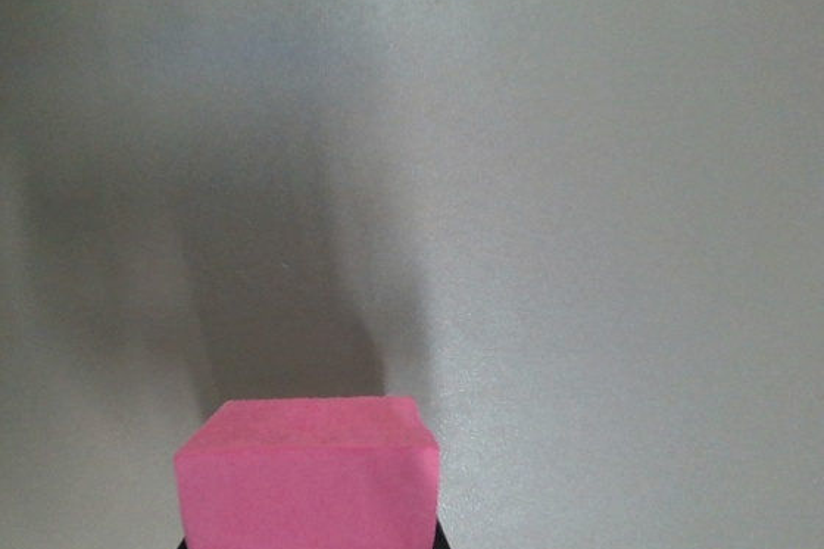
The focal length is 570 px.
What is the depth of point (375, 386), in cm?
21.8
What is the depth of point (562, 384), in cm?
22.0
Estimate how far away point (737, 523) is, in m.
0.226
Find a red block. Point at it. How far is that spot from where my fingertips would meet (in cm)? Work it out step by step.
Where the fingertips would meet: pixel (318, 533), depth ≈ 16.4 cm
Red block: pixel (309, 496), depth ≈ 12.1 cm
Ahead = object depth − fingertip depth = 12.1 − 16.4 = -4.3 cm
Right of the fingertips ≈ 0.1 cm
Down from the fingertips ≈ -2.4 cm
Distance = √(ahead² + right² + down²) = √((-4.3)² + 0.1² + (-2.4)²) = 4.9 cm
